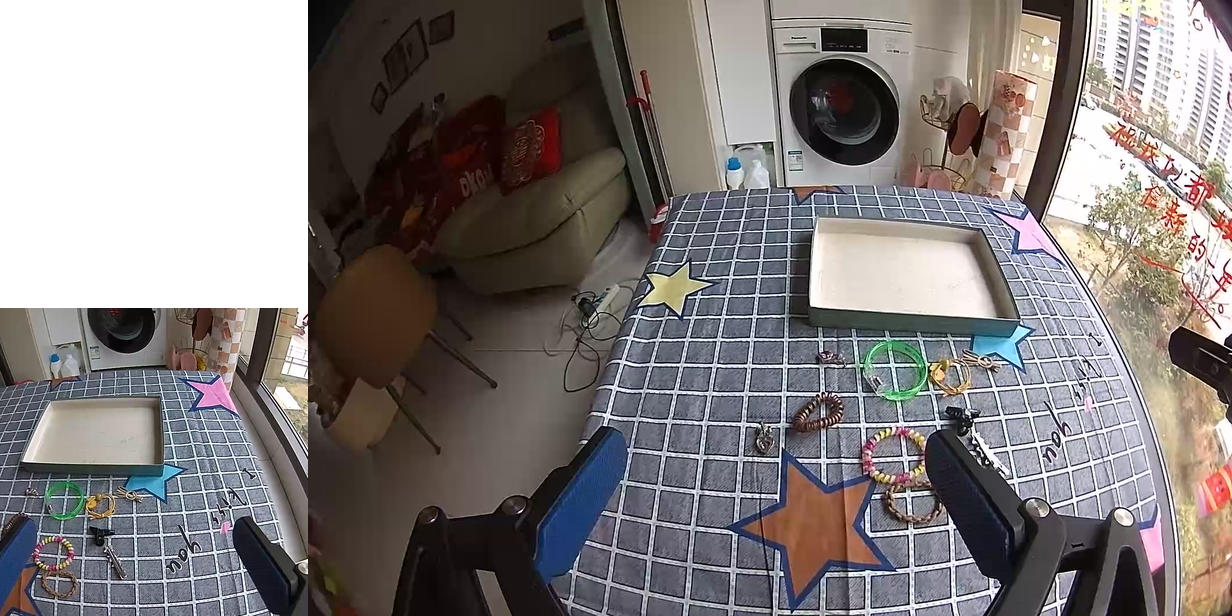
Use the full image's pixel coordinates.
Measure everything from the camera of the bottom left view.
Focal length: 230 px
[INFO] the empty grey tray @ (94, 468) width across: 30.4 centimetres
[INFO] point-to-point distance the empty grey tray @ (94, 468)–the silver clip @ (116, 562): 18.2 centimetres
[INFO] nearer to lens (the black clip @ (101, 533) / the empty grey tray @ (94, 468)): the black clip
